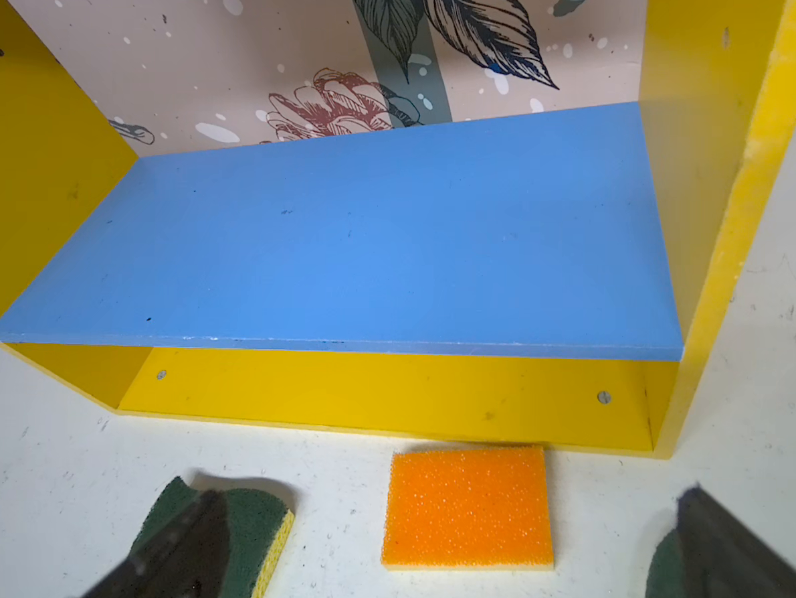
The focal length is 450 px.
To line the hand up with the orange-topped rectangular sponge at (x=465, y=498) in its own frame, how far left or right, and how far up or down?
0.8 centimeters to the right and 19.5 centimeters down
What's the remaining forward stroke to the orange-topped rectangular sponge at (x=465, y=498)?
15.0 centimeters
